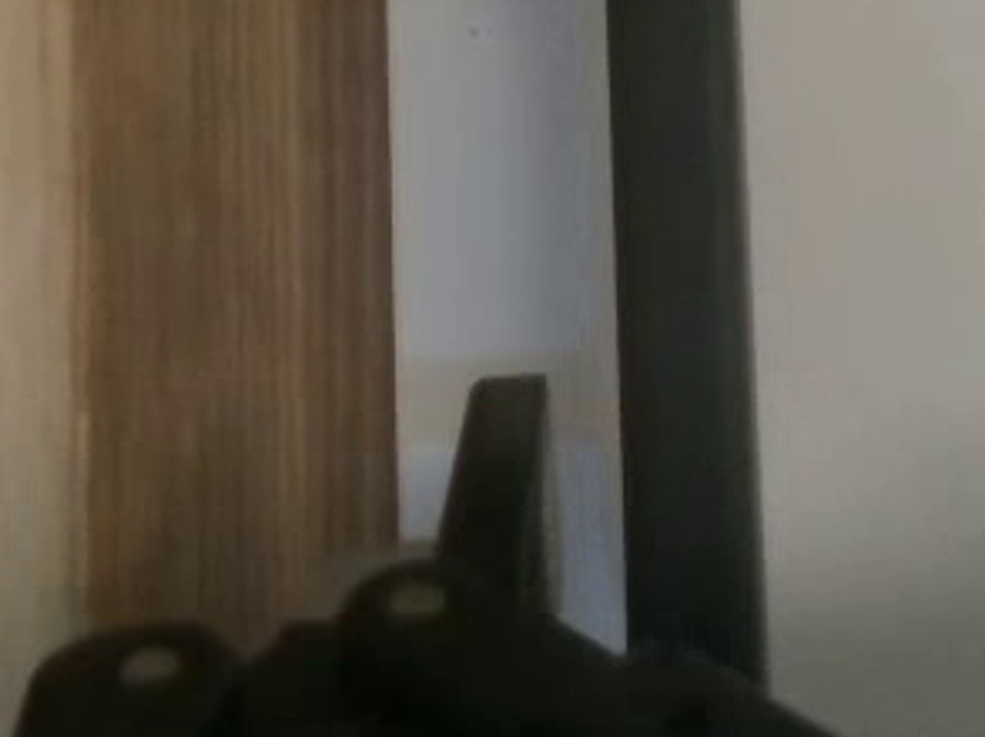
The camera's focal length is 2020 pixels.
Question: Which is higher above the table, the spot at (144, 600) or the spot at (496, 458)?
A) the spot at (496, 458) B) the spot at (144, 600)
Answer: A

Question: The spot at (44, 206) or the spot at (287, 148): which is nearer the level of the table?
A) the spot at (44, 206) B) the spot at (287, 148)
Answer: B

